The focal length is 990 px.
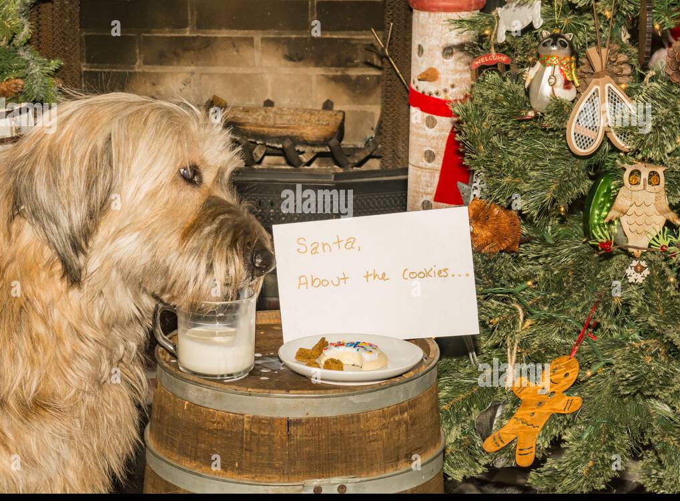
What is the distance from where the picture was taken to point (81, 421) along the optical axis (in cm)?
234

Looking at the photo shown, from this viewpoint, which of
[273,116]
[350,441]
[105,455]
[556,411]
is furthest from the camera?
[273,116]

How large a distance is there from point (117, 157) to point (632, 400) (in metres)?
1.62

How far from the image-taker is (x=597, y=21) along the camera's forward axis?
270cm

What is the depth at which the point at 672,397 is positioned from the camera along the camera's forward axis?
2752 millimetres

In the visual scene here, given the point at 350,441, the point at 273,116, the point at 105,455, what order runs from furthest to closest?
the point at 273,116
the point at 105,455
the point at 350,441

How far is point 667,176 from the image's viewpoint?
2702mm

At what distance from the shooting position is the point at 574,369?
2.88 m

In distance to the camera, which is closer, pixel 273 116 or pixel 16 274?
pixel 16 274

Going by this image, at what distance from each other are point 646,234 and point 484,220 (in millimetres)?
485

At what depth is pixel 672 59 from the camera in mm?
2544

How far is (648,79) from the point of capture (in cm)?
265

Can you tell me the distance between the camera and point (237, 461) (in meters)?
2.08

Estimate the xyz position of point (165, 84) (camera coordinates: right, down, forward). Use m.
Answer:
(-1.00, -0.95, 5.64)

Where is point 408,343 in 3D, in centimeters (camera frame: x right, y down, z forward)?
(16, 22, 238)

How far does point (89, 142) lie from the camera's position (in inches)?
85.9

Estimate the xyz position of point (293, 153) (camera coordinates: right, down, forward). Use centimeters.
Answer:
(-25, -53, 536)

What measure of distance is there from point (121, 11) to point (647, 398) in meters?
3.88

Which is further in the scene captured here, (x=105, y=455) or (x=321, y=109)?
(x=321, y=109)

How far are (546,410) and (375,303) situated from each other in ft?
2.53

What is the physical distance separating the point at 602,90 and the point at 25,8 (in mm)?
3055

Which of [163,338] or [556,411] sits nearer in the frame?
[163,338]

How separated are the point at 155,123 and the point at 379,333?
0.75 metres
